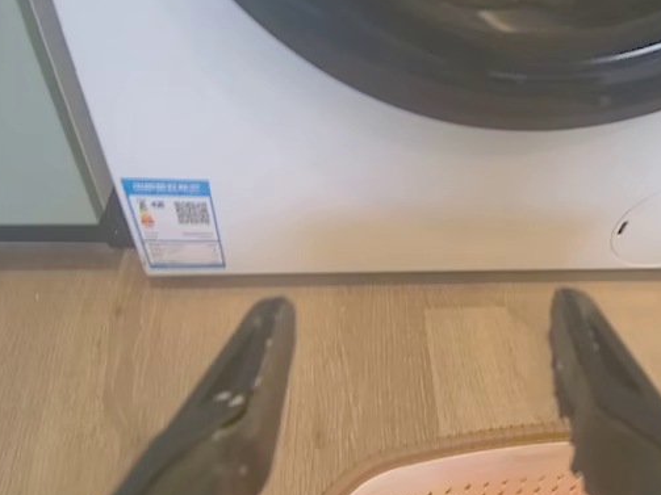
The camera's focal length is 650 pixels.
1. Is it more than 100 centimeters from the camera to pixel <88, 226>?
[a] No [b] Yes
[a] No
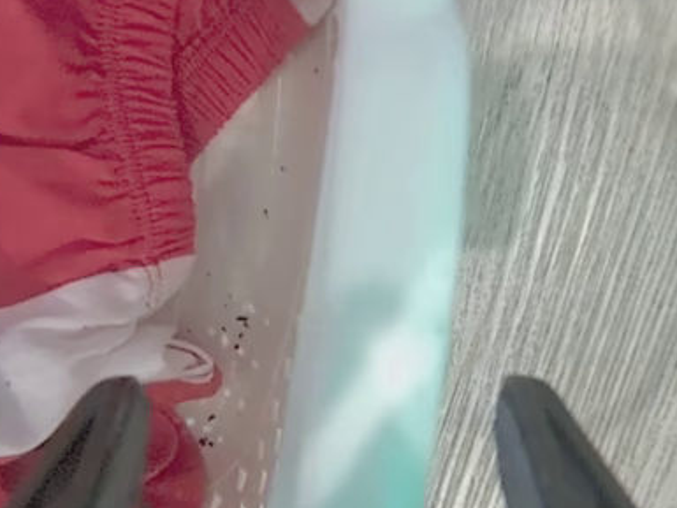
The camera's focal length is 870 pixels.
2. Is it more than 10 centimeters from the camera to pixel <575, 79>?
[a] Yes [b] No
[a] Yes
